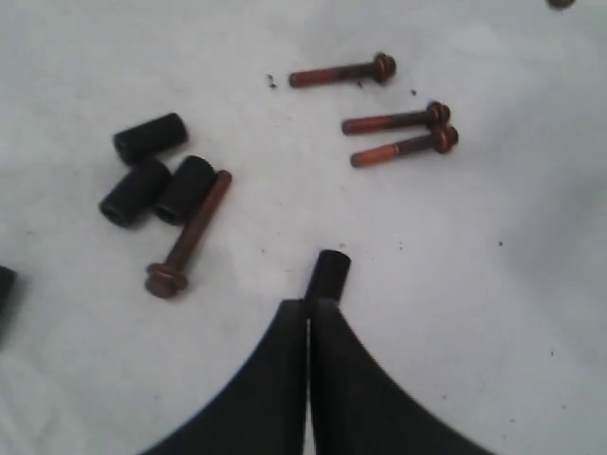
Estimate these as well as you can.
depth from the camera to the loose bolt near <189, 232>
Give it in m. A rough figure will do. It's roughly 0.23 metres from the lens.
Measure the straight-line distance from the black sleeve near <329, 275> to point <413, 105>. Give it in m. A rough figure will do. I'd say 0.16 metres.
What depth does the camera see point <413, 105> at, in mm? Close to 335 millimetres.
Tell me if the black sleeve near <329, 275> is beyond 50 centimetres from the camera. no
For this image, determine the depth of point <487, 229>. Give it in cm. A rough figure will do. Roughly 30 centimetres.
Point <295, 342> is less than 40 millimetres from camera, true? no
